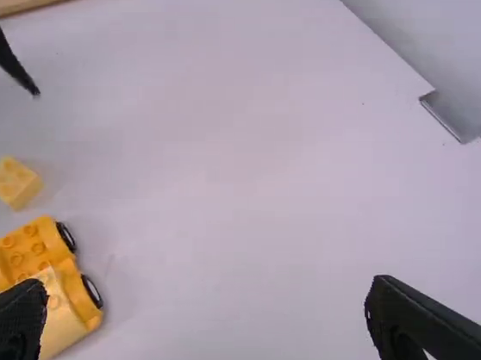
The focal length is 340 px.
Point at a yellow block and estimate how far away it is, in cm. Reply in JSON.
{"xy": [9, 181], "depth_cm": 27.3}
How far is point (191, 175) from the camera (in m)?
0.306
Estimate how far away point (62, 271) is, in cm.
24.0
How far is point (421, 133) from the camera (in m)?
0.337
